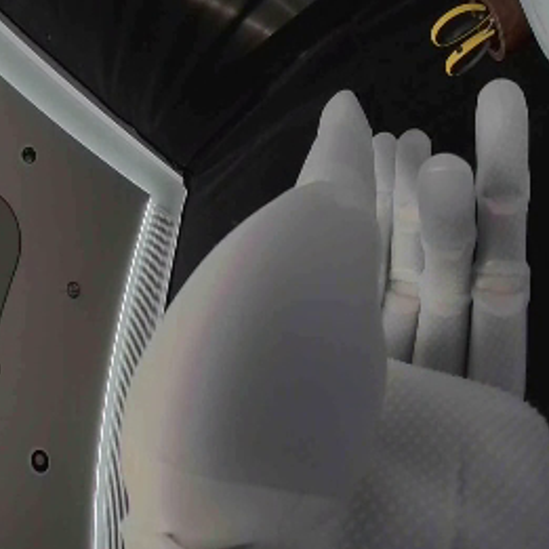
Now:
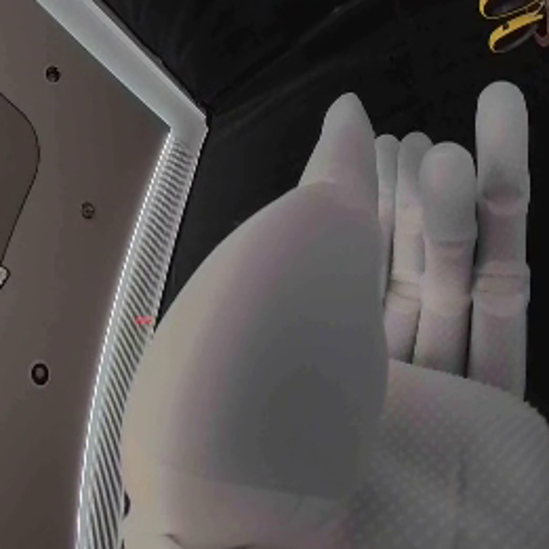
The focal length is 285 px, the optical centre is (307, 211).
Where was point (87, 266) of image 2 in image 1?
[78, 345]
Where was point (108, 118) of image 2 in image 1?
[87, 194]
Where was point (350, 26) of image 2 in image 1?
[315, 70]
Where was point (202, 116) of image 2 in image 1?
[181, 179]
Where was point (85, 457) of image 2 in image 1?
[94, 539]
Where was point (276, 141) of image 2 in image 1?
[255, 195]
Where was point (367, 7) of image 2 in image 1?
[329, 49]
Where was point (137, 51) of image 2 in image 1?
[110, 123]
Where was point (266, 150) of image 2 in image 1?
[245, 205]
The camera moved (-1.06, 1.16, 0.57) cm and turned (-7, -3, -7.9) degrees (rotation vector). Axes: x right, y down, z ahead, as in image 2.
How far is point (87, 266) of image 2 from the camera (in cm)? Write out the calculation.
Same point in image 1: (78, 345)
Lens distortion: too large to triangulate
Depth by eye ≈ 104.3 cm
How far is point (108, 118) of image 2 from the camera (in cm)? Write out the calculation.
Same point in image 1: (87, 194)
Lens distortion: too large to triangulate
Depth by eye ≈ 116.5 cm
